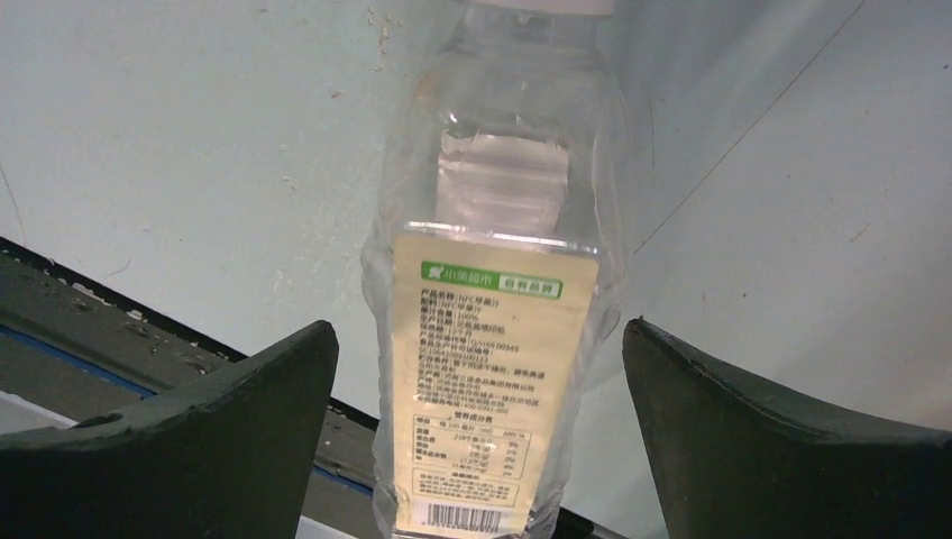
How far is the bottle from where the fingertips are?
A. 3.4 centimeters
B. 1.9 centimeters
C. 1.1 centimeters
A
